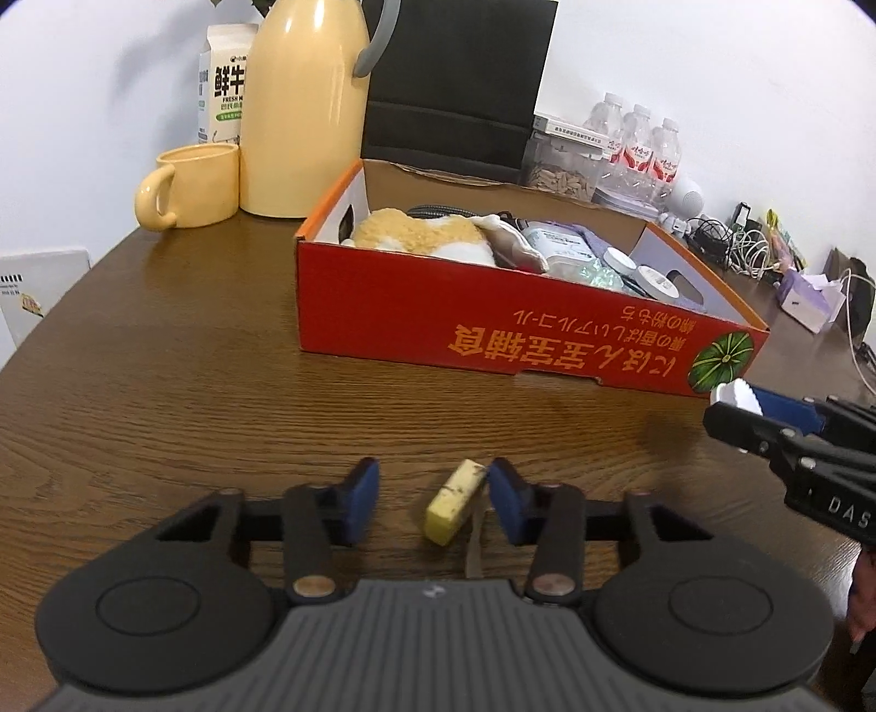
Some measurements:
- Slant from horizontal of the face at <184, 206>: 90 deg
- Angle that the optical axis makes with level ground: 37 deg
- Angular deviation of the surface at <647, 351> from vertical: 3 deg
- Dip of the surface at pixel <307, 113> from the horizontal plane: 87 deg
